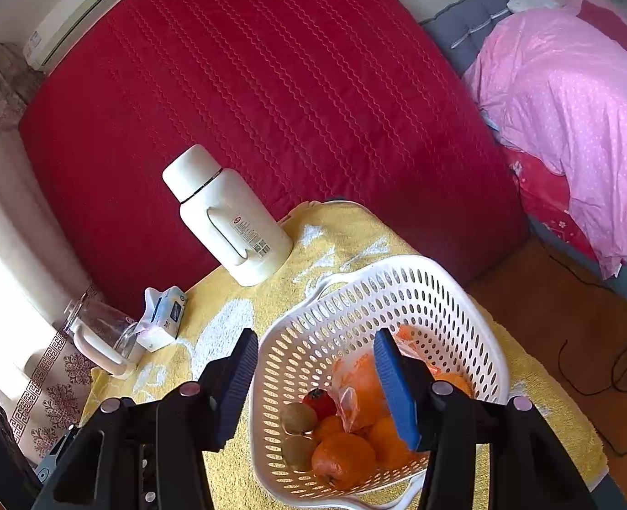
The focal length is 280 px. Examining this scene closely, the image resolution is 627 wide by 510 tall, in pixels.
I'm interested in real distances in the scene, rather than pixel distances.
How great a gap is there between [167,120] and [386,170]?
0.808 m

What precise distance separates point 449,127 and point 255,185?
0.730m

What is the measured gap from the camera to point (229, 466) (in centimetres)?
21.7

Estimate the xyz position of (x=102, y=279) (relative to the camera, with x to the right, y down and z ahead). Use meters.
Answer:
(-0.958, 0.104, 1.013)

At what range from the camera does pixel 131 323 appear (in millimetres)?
531

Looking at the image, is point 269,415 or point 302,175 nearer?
point 269,415

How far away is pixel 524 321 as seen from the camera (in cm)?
77.1

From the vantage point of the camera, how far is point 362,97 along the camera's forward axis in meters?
0.847

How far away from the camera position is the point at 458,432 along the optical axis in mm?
56

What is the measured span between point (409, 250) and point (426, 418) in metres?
0.280

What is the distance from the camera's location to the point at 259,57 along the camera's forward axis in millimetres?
801

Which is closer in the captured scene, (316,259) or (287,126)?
(316,259)

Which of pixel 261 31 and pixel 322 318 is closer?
pixel 322 318

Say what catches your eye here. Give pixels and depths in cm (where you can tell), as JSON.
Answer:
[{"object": "white perforated plastic basket", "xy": [463, 313], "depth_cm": 15.9}, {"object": "thin clear plastic bag", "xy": [362, 386]}, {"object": "small red tomato-like fruit", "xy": [320, 402], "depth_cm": 19.2}]

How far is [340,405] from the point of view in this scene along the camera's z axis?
0.172m

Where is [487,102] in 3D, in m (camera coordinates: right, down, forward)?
(0.733, -0.651, 0.889)

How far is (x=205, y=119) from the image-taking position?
0.857 m
